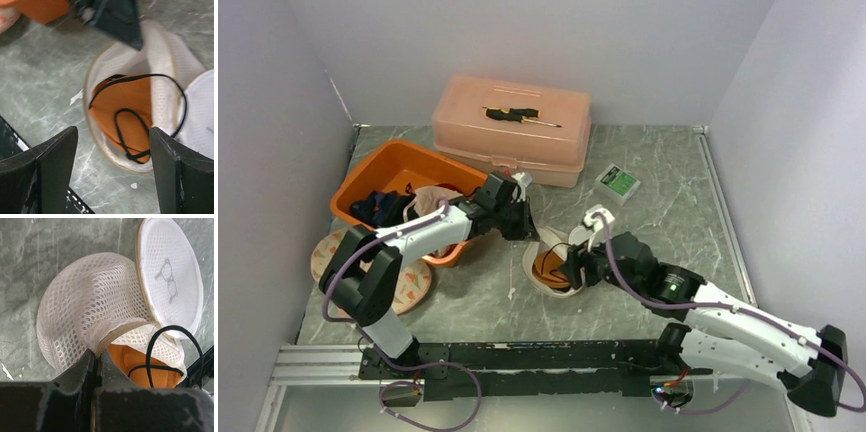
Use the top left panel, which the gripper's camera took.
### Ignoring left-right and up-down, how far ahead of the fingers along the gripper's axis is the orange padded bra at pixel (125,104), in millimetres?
87 mm

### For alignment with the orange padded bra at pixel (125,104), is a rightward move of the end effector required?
yes

